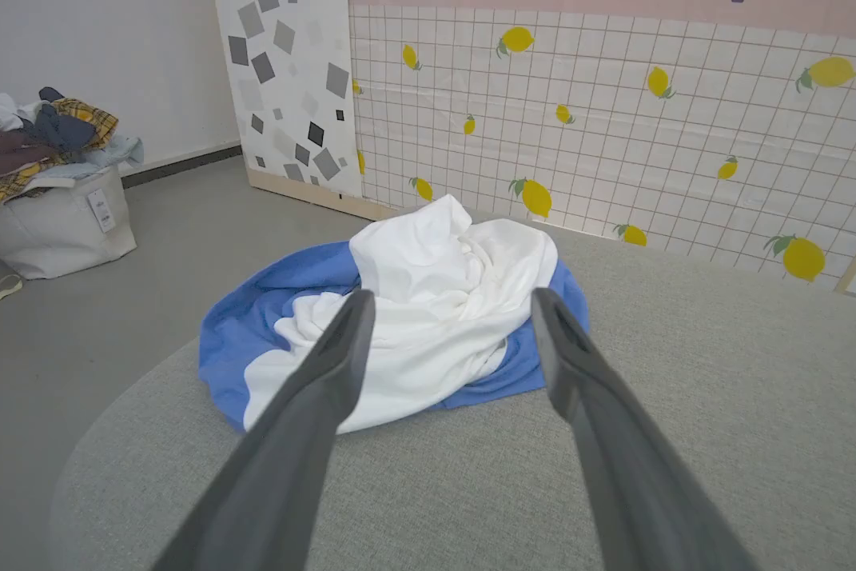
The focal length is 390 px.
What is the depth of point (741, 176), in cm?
78.1
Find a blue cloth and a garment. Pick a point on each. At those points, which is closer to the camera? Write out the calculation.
Blue cloth: at (315, 270), depth: about 35.5 cm
Garment: at (454, 349), depth: about 25.9 cm
Depths: 25.9 < 35.5
Closer: garment
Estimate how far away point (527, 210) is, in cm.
101.6
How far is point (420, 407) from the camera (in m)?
0.243
